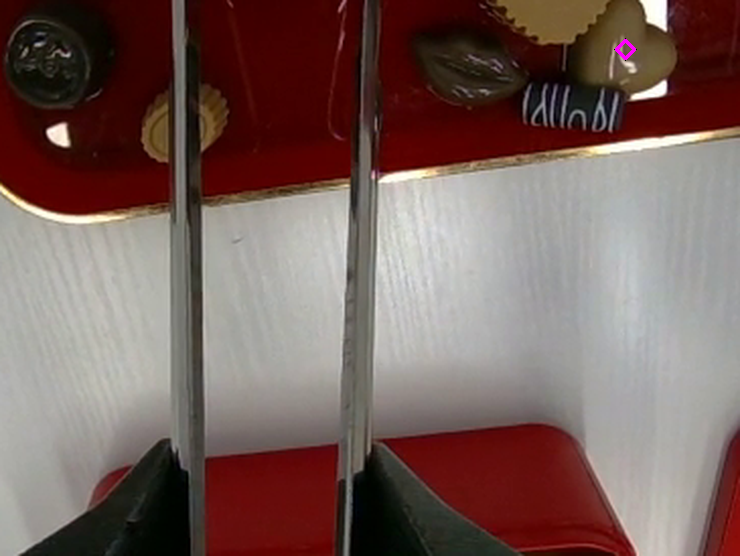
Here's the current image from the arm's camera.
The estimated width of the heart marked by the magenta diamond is 2.3cm.
